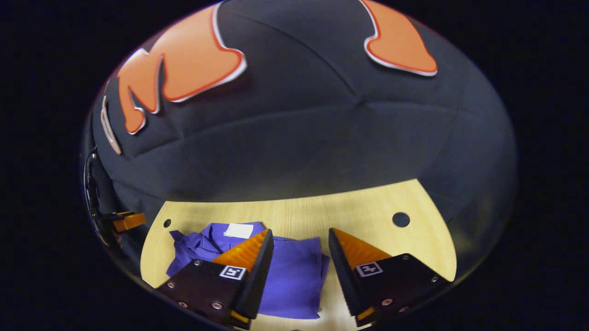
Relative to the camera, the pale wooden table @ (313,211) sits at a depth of 39 centimeters.
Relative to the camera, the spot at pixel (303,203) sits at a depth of 42 centimeters.
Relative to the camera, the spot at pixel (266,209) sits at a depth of 43 centimeters.
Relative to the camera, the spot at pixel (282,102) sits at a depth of 19 centimeters.
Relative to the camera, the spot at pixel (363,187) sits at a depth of 40 centimeters.
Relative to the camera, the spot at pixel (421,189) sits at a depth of 36 centimeters.
